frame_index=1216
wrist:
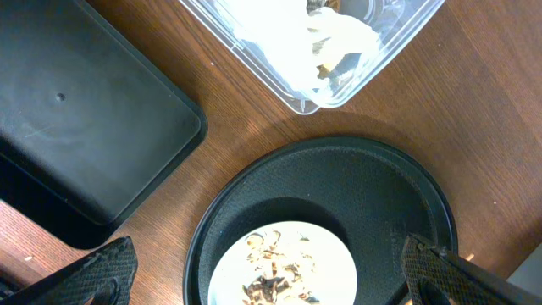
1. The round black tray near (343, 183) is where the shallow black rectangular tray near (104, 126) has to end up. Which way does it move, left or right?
right
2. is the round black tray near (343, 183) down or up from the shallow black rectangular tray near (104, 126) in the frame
down
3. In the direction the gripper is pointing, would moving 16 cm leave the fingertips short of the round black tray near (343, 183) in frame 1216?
yes
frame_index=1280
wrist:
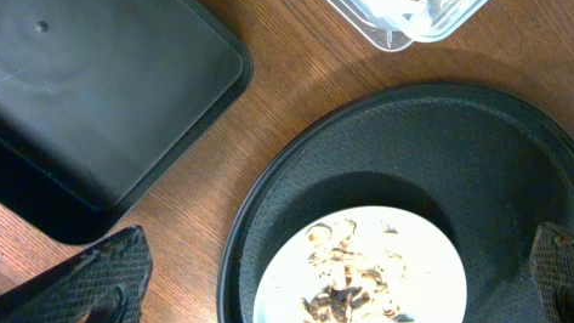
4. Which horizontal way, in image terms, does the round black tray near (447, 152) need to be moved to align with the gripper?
left
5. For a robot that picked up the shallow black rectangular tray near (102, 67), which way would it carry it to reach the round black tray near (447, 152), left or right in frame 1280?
right
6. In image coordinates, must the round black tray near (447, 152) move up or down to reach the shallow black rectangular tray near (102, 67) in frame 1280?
up
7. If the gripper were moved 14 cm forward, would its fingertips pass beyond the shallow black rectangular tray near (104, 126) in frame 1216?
no
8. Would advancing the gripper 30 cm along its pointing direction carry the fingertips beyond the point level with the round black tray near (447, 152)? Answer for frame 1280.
yes
